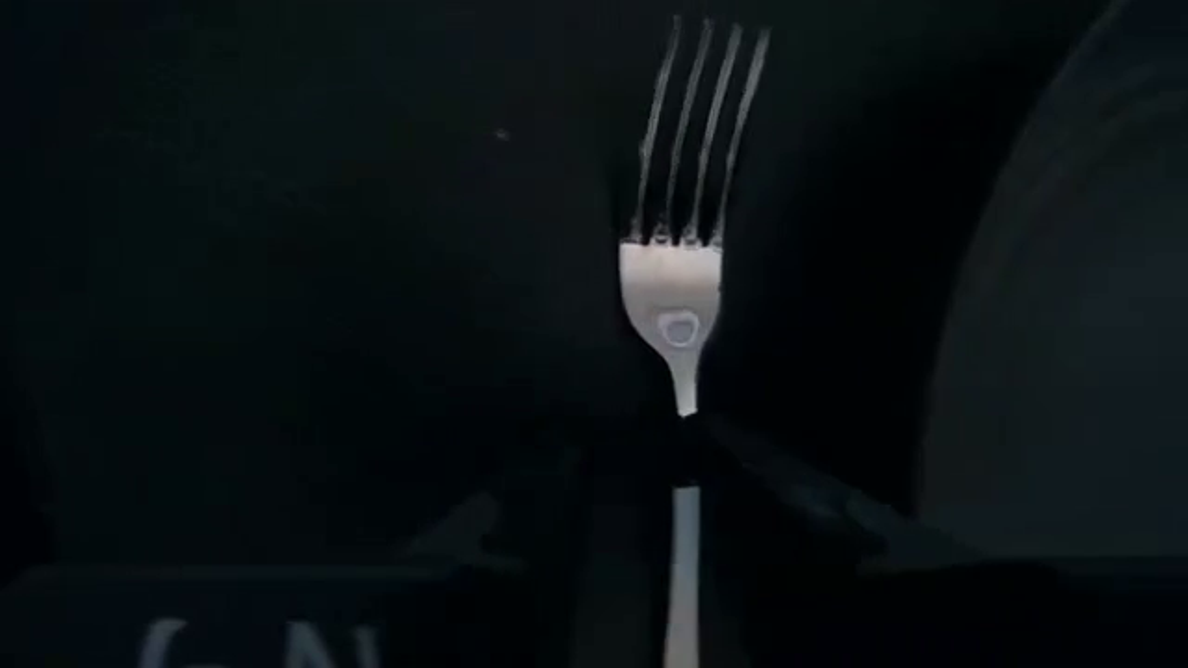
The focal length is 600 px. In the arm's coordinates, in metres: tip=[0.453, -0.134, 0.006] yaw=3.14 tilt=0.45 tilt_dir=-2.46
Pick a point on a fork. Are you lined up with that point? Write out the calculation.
Fork: at (685, 295)
Where the gripper would land: (644, 439)
Error right in the image ≈ 0.007 m
Error up in the image ≈ 0.027 m
Image right, in the arm's axes = (cos(yaw), sin(yaw)) = (cos(3.14), sin(3.14)) = (-1.000, 0.002)
Image up, in the arm's axes = (-sin(yaw), cos(yaw)) = (-0.002, -1.000)
Move = error right × image right + error up × image up = 0.007 × (-1.000, 0.002) + 0.027 × (-0.002, -1.000) = (-0.007, -0.027) m
New position = tip + move = (0.453, -0.134) + (-0.007, -0.027) = (0.446, -0.161) m
Distance to move = √((-0.007)² + (-0.027)²) = 0.028 m
Lined up (within 0.02 m)? 0.028 ≥ 0.02, so no
